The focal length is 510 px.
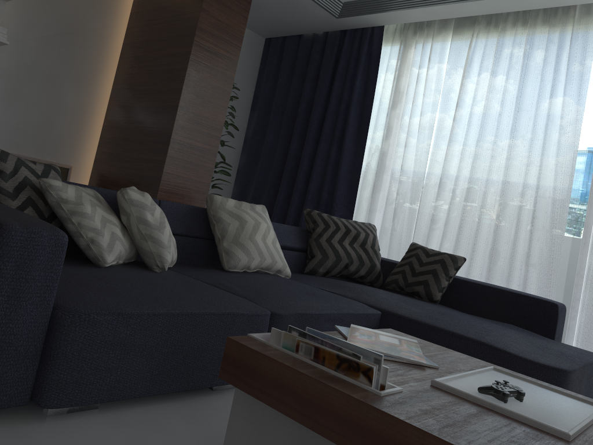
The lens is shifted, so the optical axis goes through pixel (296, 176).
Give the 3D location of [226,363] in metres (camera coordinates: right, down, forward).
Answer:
(-0.17, 0.45, 1.24)

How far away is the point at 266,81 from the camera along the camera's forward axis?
5.56m

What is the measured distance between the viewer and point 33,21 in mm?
4044

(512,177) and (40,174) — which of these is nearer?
(40,174)

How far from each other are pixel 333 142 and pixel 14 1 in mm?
2862

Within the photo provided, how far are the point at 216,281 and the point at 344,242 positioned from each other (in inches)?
53.0

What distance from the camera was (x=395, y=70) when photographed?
4.61 m

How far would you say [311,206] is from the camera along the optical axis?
4.86 metres

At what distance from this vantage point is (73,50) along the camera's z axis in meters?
4.30

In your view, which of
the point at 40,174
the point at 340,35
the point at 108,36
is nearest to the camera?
the point at 40,174

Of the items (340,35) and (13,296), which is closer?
(13,296)

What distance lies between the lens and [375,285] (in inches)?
137

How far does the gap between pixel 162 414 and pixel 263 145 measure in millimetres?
4096

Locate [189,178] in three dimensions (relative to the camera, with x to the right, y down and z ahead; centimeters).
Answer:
(-81, 1, 390)

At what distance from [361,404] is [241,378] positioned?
33cm

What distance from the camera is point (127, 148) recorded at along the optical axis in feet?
13.4

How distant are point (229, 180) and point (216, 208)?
2.84 m

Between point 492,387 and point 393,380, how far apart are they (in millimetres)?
232

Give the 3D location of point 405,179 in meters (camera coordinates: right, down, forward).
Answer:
(0.92, 0.02, 4.36)

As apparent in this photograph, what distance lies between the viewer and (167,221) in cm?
230

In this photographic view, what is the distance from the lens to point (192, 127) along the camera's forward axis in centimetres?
387

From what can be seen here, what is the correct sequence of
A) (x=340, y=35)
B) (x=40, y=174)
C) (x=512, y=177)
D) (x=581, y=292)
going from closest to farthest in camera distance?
(x=40, y=174) < (x=581, y=292) < (x=512, y=177) < (x=340, y=35)

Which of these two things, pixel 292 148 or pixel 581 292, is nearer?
pixel 581 292
